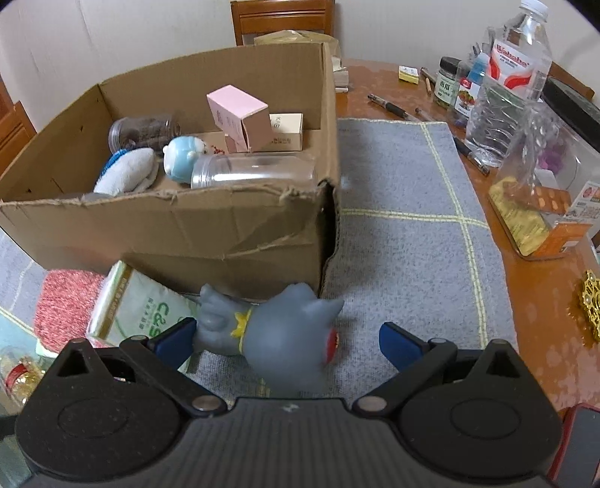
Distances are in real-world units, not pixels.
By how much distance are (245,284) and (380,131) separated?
0.249 metres

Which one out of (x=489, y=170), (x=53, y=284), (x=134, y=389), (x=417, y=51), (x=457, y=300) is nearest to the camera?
(x=134, y=389)

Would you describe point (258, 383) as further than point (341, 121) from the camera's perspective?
No

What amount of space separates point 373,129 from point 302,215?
0.251m

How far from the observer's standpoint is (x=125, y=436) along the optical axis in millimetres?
39

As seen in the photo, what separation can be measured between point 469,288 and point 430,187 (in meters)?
0.107

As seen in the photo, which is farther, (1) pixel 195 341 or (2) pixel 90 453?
(1) pixel 195 341

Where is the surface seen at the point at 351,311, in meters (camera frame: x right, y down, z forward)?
(0.039, 0.035, 0.175)

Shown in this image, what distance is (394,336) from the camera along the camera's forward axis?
115 millimetres

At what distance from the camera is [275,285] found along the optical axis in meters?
0.148

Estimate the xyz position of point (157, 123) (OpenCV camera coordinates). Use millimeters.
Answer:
(-149, -150, 260)

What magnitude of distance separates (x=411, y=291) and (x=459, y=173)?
161 mm

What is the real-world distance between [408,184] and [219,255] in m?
0.194

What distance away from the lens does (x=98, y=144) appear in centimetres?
27.1

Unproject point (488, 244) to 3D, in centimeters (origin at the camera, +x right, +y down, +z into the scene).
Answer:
(16.9, -1.1, 19.4)

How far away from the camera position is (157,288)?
0.150m

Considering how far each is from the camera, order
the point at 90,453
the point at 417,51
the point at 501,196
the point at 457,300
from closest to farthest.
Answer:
the point at 90,453 → the point at 457,300 → the point at 501,196 → the point at 417,51

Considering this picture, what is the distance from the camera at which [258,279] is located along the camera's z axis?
142mm

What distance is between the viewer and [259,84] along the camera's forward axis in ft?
0.819

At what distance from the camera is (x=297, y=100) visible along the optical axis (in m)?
0.262

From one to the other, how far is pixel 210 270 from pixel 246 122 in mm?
140

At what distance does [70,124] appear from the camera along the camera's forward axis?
217 millimetres

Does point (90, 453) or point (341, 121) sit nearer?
point (90, 453)
